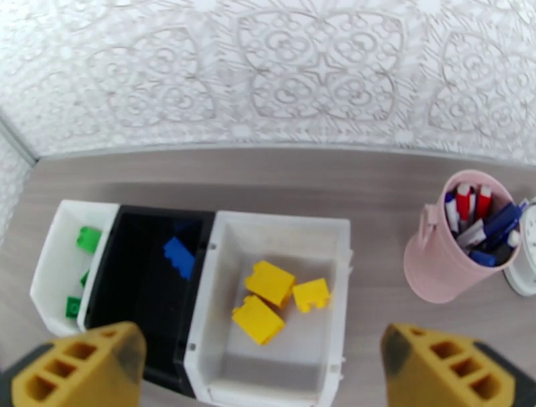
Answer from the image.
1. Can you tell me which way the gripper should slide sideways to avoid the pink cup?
left
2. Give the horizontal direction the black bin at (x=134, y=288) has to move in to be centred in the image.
right
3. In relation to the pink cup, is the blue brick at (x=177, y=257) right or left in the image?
left
